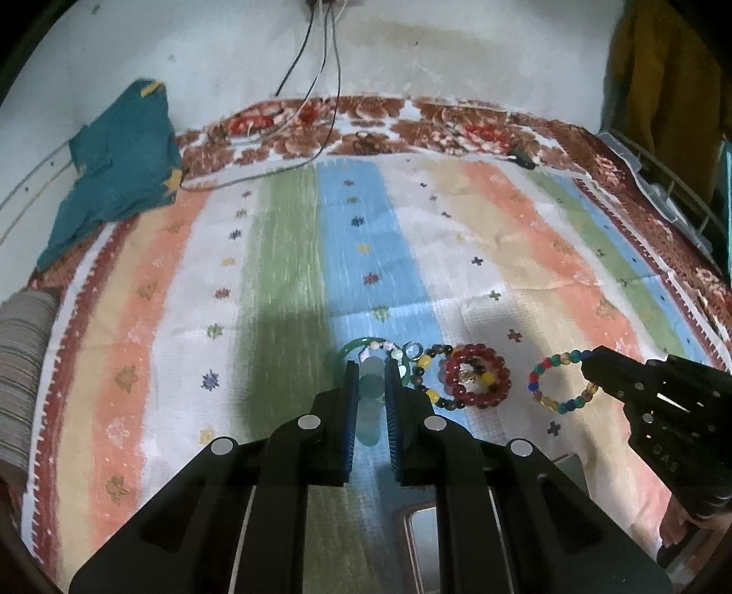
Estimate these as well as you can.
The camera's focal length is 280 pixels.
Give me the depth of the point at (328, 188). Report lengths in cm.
46.6 centimetres
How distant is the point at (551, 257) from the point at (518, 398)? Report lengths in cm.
25.5 centimetres
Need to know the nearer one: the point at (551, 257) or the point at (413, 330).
The point at (413, 330)
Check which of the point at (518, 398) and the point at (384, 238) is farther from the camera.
The point at (384, 238)
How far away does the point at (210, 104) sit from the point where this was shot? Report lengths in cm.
60.4 centimetres
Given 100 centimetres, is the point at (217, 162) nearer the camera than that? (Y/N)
Y
